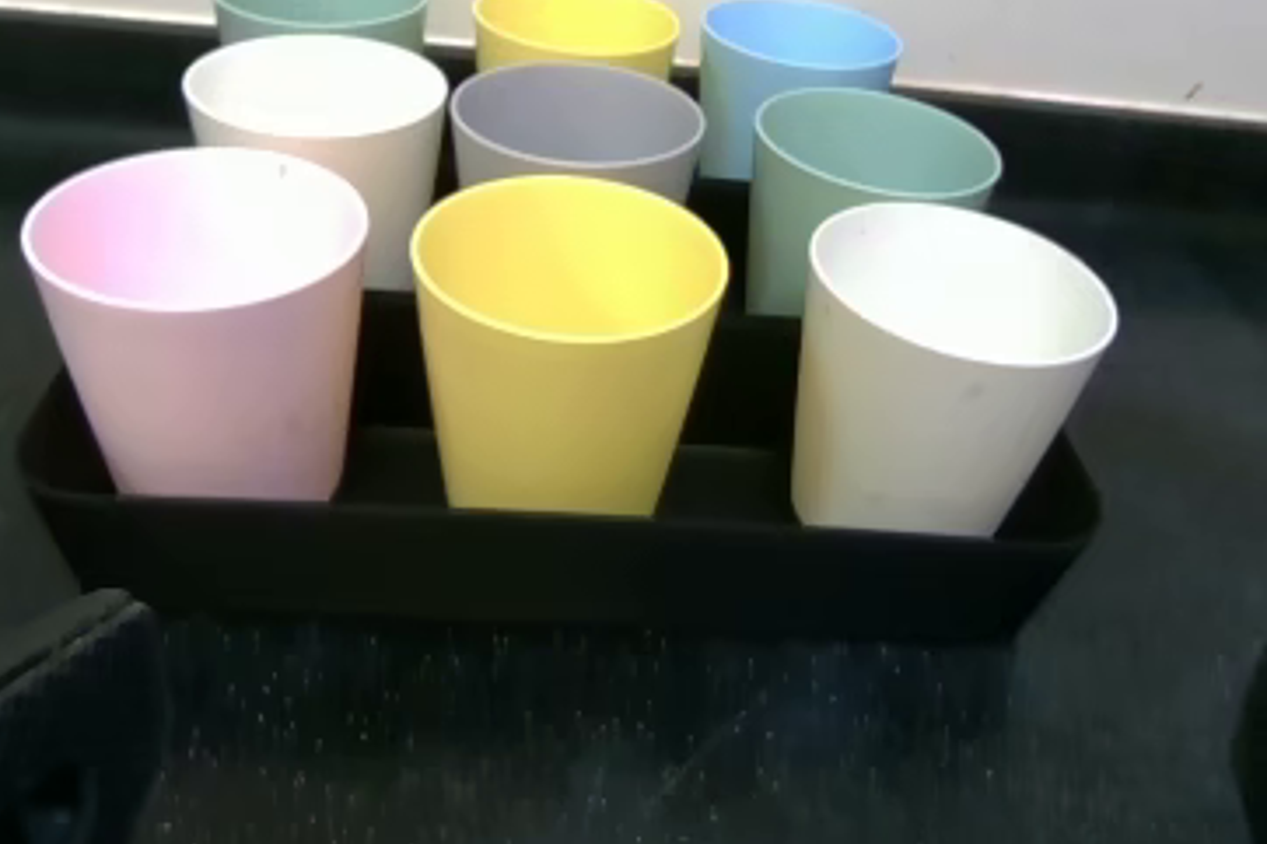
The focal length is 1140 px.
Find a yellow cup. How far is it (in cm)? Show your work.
Location: (568, 264)
Edge pixels: (568, 176), (568, 509)
Span in pixels = 509 - 176 = 333 px
Actual span ≈ 9.0 cm
Distance = focal length · actual span / span in pixels = 1140 · 9.0 / 333 = 30.8 cm
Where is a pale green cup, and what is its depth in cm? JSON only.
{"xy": [862, 145], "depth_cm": 39.2}
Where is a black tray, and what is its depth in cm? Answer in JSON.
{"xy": [715, 565], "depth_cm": 27.9}
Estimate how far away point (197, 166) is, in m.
0.291
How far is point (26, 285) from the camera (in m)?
0.386
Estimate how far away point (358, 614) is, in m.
0.283
